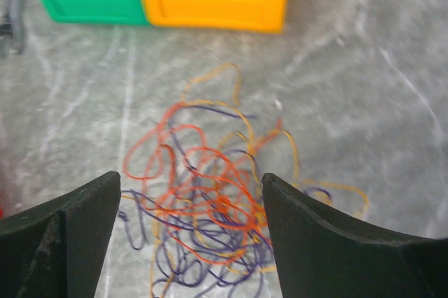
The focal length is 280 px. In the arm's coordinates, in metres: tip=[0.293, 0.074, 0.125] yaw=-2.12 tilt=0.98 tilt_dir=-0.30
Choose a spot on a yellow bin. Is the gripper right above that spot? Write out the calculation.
Yellow bin: at (247, 9)
Where the gripper would land: (239, 170)
Error right in the image: about 0.018 m
Error up in the image: about 0.127 m
Image right, in the arm's axes = (cos(yaw), sin(yaw)) = (cos(-2.12), sin(-2.12)) = (-0.522, -0.853)
Image up, in the arm's axes = (-sin(yaw), cos(yaw)) = (0.853, -0.522)
Move = error right * image right + error up * image up = 0.018 * (-0.522, -0.853) + 0.127 * (0.853, -0.522) = (0.099, -0.082) m
New position = tip + move = (0.293, 0.074) + (0.099, -0.082) = (0.392, -0.008) m
Length of the move = sqrt(0.099^2 + (-0.082)^2) = 0.129 m
Lined up (within 0.02 m)? 0.129 >= 0.02, so no
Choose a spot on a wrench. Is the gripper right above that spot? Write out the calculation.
Wrench: at (8, 37)
Where the gripper would land: (239, 170)
Error right in the image: about -0.299 m
Error up in the image: about 0.169 m
Image right, in the arm's axes = (cos(yaw), sin(yaw)) = (cos(-2.12), sin(-2.12)) = (-0.522, -0.853)
Image up, in the arm's axes = (-sin(yaw), cos(yaw)) = (0.853, -0.522)
Move = error right * image right + error up * image up = -0.299 * (-0.522, -0.853) + 0.169 * (0.853, -0.522) = (0.300, 0.167) m
New position = tip + move = (0.293, 0.074) + (0.300, 0.167) = (0.593, 0.241) m
Length of the move = sqrt(0.300^2 + 0.167^2) = 0.343 m
Lined up (within 0.02 m)? 0.343 >= 0.02, so no
